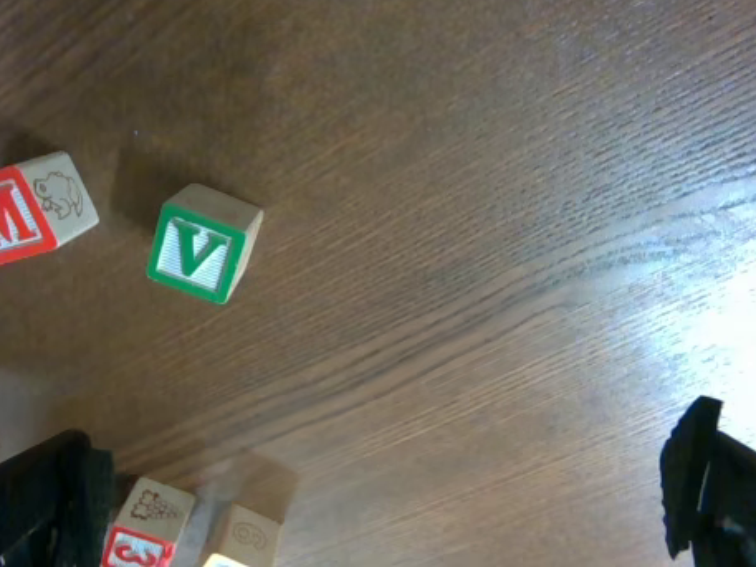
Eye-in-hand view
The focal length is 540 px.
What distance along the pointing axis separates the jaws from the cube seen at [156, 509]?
11.0 centimetres

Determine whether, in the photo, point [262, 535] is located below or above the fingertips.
below

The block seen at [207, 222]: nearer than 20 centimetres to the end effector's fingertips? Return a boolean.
true

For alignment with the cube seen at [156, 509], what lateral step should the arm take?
left by 9.7 centimetres

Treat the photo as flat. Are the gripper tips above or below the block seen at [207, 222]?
below

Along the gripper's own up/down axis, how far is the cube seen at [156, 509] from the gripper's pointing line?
down by 13.8 centimetres

